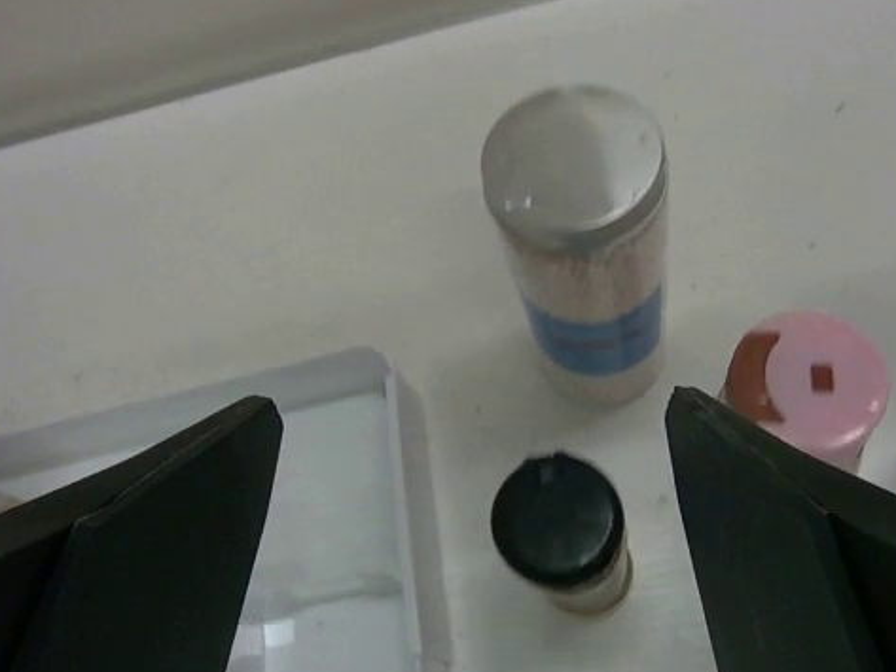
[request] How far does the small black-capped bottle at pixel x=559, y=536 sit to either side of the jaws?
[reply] right by 0.024 meters
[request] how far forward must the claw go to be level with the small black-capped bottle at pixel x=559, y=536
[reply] 0.011 meters
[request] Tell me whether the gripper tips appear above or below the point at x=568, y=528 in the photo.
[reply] above
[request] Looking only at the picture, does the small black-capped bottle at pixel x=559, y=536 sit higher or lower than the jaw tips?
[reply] lower
